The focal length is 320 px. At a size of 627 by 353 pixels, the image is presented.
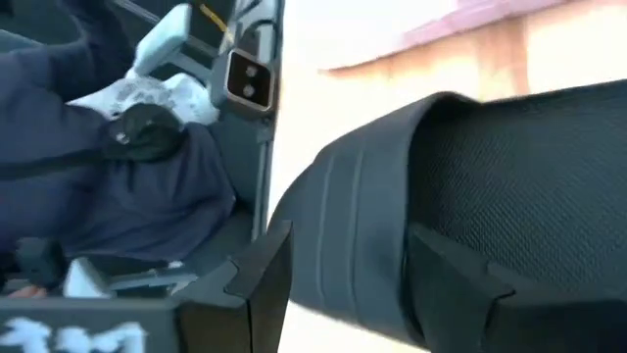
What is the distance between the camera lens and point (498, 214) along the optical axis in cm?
11.6

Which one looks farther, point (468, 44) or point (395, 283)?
point (468, 44)

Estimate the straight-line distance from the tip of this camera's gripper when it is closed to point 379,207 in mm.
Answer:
16

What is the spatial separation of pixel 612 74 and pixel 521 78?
31 mm

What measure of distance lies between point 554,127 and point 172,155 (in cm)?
68.5

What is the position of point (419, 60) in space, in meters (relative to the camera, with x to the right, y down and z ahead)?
(0.064, -0.071, 0.190)

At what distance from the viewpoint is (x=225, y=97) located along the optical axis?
0.812 feet

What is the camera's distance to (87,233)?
0.593 metres

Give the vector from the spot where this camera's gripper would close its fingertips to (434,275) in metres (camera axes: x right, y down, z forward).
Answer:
(0.020, 0.006, -0.029)

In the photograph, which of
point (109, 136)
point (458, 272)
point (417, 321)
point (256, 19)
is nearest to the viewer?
point (458, 272)

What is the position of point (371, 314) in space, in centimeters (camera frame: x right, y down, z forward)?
(2.1, 4.9, 11.4)

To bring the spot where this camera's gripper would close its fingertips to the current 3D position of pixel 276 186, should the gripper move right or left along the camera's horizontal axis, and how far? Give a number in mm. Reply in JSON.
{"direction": "left", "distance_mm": 40}

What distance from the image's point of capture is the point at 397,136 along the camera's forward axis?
11.6cm

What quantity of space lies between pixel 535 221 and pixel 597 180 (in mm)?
21

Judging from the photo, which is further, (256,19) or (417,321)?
(256,19)

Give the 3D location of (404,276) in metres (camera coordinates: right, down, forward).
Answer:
(0.029, 0.031, 0.100)

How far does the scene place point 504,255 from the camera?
0.111 metres

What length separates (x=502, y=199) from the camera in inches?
4.56

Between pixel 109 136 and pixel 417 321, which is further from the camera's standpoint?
pixel 109 136

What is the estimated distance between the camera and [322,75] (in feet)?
0.808

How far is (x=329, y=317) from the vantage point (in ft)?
0.464

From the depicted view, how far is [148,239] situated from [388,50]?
2.119ft

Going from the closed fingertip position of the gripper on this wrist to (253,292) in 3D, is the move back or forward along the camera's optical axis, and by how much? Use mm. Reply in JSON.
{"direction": "back", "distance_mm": 48}

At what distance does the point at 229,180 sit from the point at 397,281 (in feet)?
2.211

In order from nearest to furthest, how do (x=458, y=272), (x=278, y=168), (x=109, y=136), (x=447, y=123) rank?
1. (x=458, y=272)
2. (x=447, y=123)
3. (x=278, y=168)
4. (x=109, y=136)

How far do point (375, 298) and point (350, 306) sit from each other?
0.64 inches

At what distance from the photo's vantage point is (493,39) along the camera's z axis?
0.161 meters
